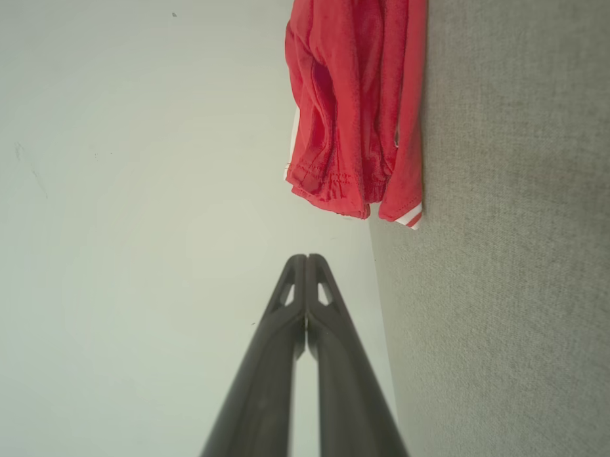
* **the spot at (396, 63) distance to camera (centimeters):** 17.0
* **the spot at (134, 217) distance to camera (centimeters):** 53.1
* **the spot at (300, 53) distance to camera (centimeters):** 21.7
* **the spot at (173, 307) distance to camera (centimeters):** 61.7
